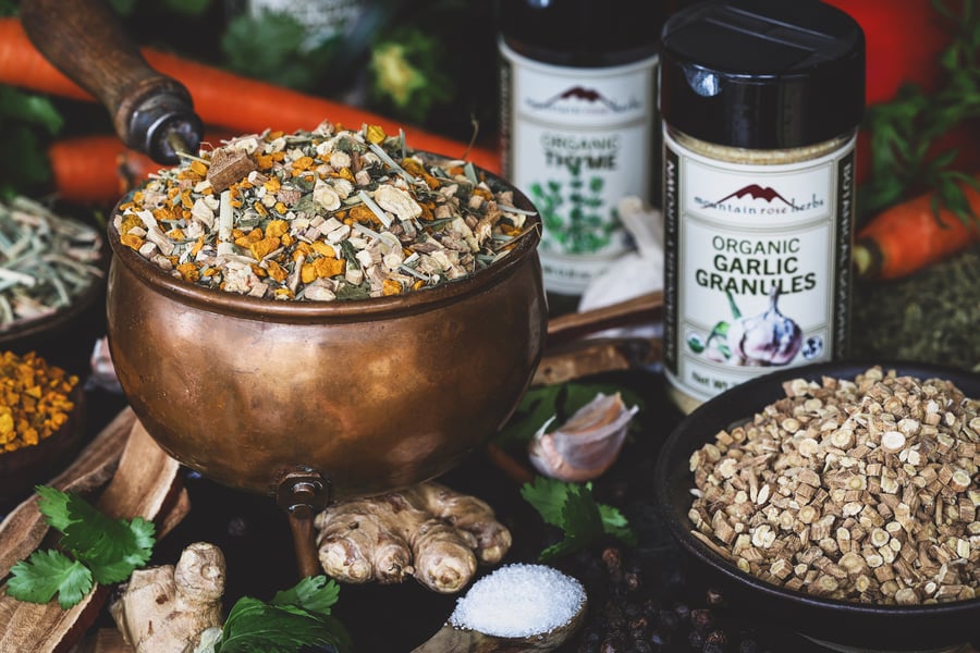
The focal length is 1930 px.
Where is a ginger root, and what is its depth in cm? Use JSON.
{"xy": [409, 537], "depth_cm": 50.8}
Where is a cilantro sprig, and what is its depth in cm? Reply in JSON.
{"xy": [80, 551], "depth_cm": 49.6}
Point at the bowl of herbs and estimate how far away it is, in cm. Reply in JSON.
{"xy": [326, 308], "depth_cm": 45.3}
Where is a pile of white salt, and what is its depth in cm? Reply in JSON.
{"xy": [519, 602], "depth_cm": 48.5}
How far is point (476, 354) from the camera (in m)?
0.474
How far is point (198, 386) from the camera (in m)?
0.468
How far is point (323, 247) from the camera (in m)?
0.466
